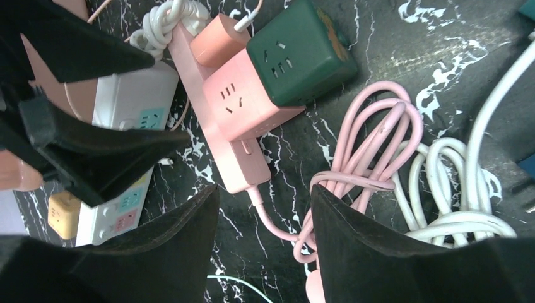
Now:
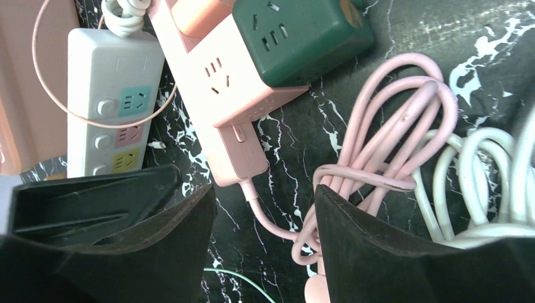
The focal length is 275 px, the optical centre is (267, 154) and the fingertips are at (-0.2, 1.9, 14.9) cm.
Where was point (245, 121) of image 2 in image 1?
[251, 137]
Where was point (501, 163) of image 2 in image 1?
[459, 166]
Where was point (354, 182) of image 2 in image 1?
[345, 185]
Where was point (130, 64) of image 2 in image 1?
[149, 89]
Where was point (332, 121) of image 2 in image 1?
[324, 136]
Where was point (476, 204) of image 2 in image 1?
[442, 199]
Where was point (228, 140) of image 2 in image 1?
[238, 152]
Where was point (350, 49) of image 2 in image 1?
[339, 77]
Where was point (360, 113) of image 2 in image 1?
[348, 128]
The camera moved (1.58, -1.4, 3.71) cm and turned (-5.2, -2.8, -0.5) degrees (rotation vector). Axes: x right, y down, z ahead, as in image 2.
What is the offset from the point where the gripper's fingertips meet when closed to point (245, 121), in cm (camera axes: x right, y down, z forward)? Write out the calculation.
In image 1: (251, 137)
Lens distortion: small
Without the rotation = (251, 137) rotated by (5.2, 2.8, 0.5) degrees = (265, 112)
Shift in x = 265 − 245 = 20 px
Pixels from centre = 265 − 267 = -2 px
Depth = (focal length × move right − pixels from centre × move ahead) ÷ shift = (275 × 1.58 − (-2) × 3.71) ÷ 20 = (434.5 − (-7.42)) ÷ 20 = 441.92 ÷ 20 = 22.1 cm
Right of the camera = (x − centre x) × depth ÷ focal length = (245 − 267) × 22.1 ÷ 275 = -1.8 cm
Down from the camera = (y − centre y) × depth ÷ focal length = (121 − 154) × 22.1 ÷ 275 = -2.7 cm
From the fingertips = (right, down, depth) − fingertips = (-1.8, -2.7, 22.1) − (-0.2, 1.9, 14.9) = (-1.6, -4.6, 7.2) cm
Would closing now pinch that exact spot? no
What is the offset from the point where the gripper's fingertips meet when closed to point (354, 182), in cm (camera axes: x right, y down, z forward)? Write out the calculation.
In image 1: (345, 185)
Lens distortion: small
Without the rotation = (345, 185) rotated by (5.2, 2.8, 0.5) degrees = (359, 161)
Shift in y = 161 − 182 = -21 px
Pixels from centre = 161 − 154 = 7 px
Depth = (focal length × move down − pixels from centre × move ahead) ÷ shift = (275 × (-1.4) − 7 × 3.71) ÷ (-21) = (-385 − 25.97) ÷ (-21) = -410.97 ÷ (-21) = 19.6 cm
Right of the camera = (x − centre x) × depth ÷ focal length = (354 − 267) × 19.6 ÷ 275 = 6.2 cm
Down from the camera = (y − centre y) × depth ÷ focal length = (182 − 154) × 19.6 ÷ 275 = 2.0 cm
From the fingertips = (right, down, depth) − fingertips = (6.2, 2.0, 19.6) − (-0.2, 1.9, 14.9) = (6.4, 0.1, 4.7) cm
Would closing now pinch that exact spot? no
